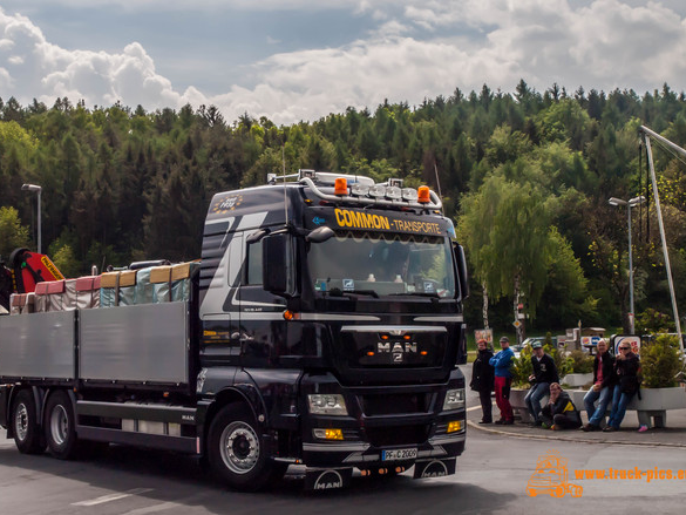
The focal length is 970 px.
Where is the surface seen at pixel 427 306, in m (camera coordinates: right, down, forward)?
(0.97, 0.56, 11.10)

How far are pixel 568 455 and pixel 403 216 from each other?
492 centimetres

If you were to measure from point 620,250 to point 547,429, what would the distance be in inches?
2296

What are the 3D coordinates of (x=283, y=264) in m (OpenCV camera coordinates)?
(-0.63, 0.07, 10.27)

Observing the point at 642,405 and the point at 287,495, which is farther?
the point at 642,405

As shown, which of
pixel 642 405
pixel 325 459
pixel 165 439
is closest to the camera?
pixel 325 459

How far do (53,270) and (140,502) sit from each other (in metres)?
7.94

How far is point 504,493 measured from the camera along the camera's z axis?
34.7 feet

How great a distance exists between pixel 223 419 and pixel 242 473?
66 centimetres

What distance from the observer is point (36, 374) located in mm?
15470

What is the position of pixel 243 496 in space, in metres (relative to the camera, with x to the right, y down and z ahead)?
(-1.11, 2.65, 10.74)

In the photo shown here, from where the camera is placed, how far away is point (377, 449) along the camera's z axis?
10.4 meters

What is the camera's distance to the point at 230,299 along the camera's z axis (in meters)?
11.2

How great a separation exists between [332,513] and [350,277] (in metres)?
2.54

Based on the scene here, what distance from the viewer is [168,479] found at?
12574mm

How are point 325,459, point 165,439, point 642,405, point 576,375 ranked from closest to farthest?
point 325,459 < point 165,439 < point 642,405 < point 576,375

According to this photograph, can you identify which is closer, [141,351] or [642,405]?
[141,351]

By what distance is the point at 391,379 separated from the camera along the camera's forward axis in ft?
34.9

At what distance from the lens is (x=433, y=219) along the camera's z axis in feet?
38.7

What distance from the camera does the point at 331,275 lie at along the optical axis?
1051 cm

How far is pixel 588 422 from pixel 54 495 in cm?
983

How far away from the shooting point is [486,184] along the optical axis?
78591 mm
